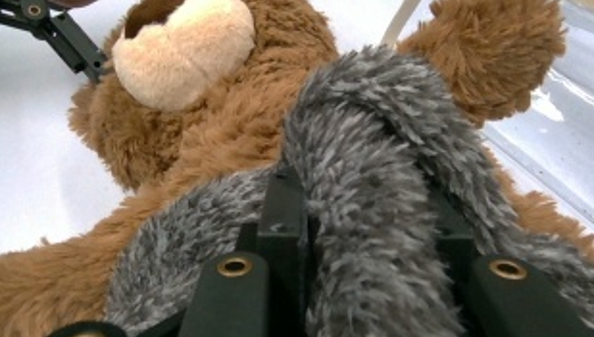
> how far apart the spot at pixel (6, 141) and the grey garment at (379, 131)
approximately 11.8 inches
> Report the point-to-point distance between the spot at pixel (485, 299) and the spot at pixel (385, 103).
approximately 1.8 inches
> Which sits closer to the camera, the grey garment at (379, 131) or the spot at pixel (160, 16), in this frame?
the grey garment at (379, 131)
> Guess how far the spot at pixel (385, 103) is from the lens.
approximately 3.6 inches
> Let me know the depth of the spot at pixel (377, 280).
approximately 2.6 inches
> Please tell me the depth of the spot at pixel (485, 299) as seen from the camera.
approximately 2.5 inches
